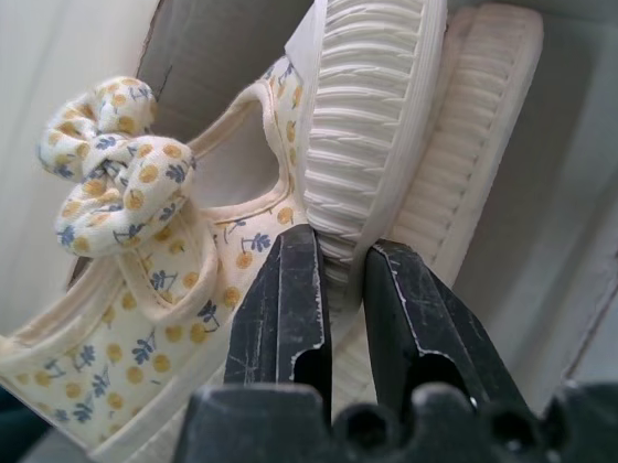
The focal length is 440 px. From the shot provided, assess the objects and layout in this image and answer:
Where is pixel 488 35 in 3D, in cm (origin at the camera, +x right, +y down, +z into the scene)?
(4.7, -5.2, 11.2)

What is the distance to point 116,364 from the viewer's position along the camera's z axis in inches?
5.59

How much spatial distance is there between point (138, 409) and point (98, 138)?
8.7 centimetres

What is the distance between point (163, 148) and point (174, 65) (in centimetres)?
9.9

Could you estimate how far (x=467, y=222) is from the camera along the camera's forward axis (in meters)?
0.109

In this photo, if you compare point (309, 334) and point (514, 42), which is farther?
point (514, 42)

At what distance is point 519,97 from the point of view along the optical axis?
10.7 cm

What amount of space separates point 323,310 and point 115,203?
7.6cm

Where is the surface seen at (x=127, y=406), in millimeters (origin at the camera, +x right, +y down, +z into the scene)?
(-60, 58, 142)

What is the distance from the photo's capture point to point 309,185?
0.095 meters

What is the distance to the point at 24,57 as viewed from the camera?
0.238m

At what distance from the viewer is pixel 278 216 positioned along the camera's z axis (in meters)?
0.126

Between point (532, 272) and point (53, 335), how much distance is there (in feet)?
0.530

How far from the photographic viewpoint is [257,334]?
6.5cm

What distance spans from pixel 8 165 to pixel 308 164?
0.773ft

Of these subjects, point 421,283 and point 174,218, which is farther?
point 174,218

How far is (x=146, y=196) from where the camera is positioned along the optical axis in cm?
11.5

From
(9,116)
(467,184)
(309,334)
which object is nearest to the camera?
(309,334)

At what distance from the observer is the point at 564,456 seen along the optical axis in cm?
5.0

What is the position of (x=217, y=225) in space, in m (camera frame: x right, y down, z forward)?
(-0.027, -0.002, 0.130)

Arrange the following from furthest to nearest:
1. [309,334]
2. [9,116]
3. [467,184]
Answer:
1. [9,116]
2. [467,184]
3. [309,334]

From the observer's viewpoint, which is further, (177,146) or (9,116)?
(9,116)
